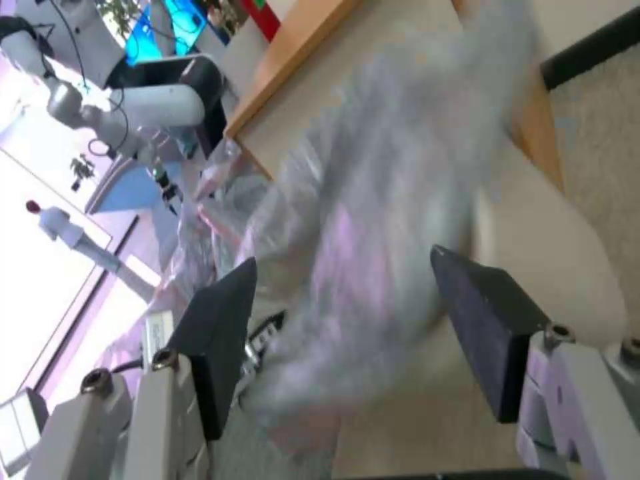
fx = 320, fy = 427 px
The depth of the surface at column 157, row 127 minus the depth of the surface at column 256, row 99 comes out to 1.04 m.
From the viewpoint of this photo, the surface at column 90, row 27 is 1.42 m away.
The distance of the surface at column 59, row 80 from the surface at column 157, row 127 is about 0.38 m.
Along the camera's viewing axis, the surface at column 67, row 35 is 1.37 m out.
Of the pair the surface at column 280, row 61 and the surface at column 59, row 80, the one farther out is the surface at column 59, row 80.
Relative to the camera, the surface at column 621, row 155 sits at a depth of 0.52 m.
